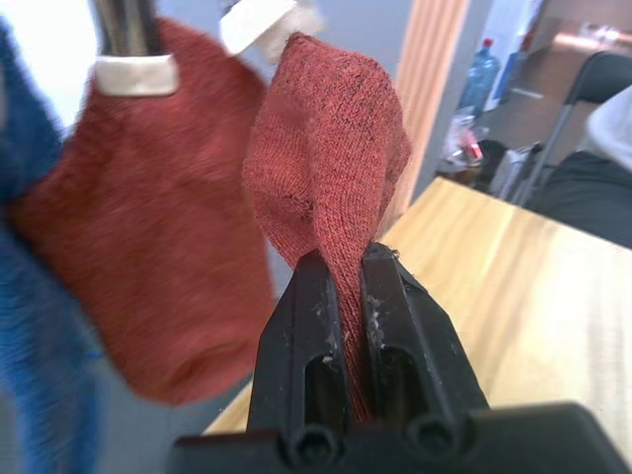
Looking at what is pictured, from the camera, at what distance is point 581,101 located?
38.02 inches

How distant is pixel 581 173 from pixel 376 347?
1008mm

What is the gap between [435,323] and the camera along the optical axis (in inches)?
2.71

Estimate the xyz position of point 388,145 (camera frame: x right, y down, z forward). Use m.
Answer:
(0.018, -0.022, 0.093)

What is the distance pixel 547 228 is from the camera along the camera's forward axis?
0.404 m

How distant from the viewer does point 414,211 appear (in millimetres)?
394

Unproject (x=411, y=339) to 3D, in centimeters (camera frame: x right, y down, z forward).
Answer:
(1.6, 1.7, 6.3)

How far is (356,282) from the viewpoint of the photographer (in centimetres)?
8.0

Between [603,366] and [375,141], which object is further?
[603,366]

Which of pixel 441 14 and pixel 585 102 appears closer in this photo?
pixel 441 14

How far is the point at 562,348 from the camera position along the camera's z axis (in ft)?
0.907

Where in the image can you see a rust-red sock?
(147, 218)

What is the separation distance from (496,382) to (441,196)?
0.228 metres

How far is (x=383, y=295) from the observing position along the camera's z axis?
0.231 feet

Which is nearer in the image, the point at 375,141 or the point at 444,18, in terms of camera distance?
the point at 375,141

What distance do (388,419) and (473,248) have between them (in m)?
0.327

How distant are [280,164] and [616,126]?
1011 mm

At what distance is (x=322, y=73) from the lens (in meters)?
0.092
